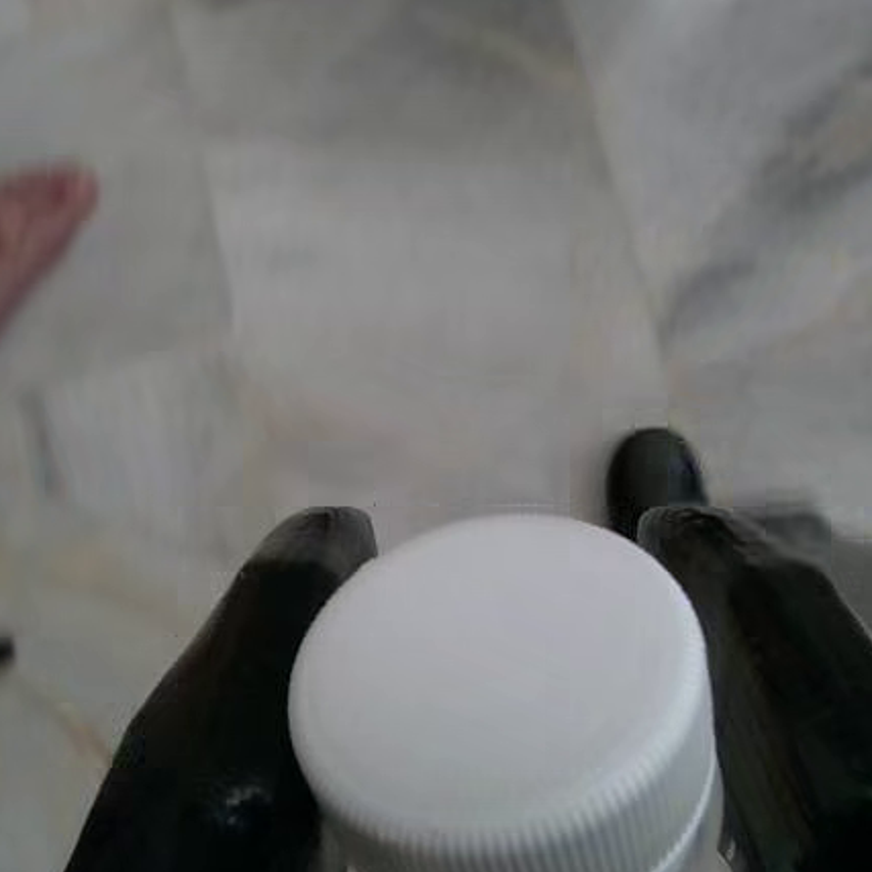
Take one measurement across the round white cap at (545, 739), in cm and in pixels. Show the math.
Actual size ≈ 3.1 cm
Endpoints: (293, 739), (713, 739)
Apparent size = 713 - 293 = 420 px
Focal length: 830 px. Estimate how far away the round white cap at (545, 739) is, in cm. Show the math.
Depth = focal length · actual size / apparent size = 830 · 3.1 / 420 = 6.1 cm
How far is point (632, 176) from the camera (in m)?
0.640
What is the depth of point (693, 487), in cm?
58.4
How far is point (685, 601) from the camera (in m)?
0.066
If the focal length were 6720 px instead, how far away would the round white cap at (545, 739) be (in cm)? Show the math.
Depth = focal length · actual size / apparent size = 6720 · 3.1 / 420 = 49.6 cm
